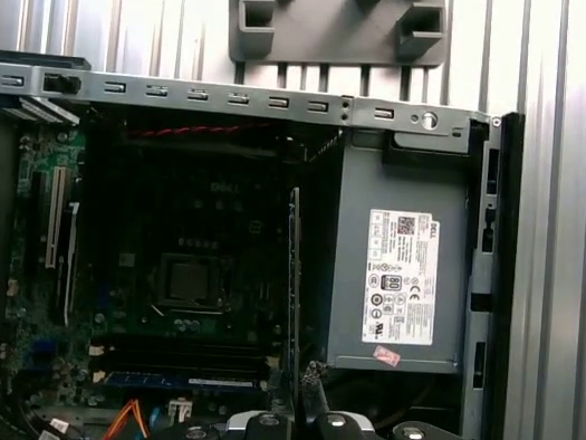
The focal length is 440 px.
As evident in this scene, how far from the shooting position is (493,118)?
10.41 inches

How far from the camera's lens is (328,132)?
0.278 meters

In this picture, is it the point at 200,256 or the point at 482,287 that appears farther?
the point at 200,256

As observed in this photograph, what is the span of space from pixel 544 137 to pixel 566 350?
0.685 feet

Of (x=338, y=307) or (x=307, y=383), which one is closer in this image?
(x=307, y=383)

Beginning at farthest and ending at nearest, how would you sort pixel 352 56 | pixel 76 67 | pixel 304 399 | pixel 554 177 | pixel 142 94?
1. pixel 554 177
2. pixel 352 56
3. pixel 76 67
4. pixel 142 94
5. pixel 304 399

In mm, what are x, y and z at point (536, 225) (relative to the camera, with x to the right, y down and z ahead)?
(237, 5, 443)

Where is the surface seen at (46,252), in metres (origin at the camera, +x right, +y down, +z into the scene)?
(-0.209, 0.028, 0.361)

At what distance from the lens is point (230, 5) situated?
0.406 m

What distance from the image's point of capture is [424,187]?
0.268 m

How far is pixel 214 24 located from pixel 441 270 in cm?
30.0

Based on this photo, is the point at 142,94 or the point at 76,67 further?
the point at 76,67

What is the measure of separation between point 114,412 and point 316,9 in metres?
0.408

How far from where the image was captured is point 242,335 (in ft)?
1.293

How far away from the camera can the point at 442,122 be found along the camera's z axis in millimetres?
257

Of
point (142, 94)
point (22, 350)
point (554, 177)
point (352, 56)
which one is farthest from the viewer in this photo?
point (554, 177)

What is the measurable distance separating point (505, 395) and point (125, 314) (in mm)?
295

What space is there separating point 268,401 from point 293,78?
0.292 meters

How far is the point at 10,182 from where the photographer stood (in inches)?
14.39

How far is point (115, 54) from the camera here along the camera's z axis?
394 mm

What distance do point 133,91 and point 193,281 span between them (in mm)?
196

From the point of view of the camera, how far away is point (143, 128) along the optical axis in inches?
9.72

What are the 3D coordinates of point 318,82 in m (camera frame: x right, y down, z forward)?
(0.024, -0.130, 0.419)
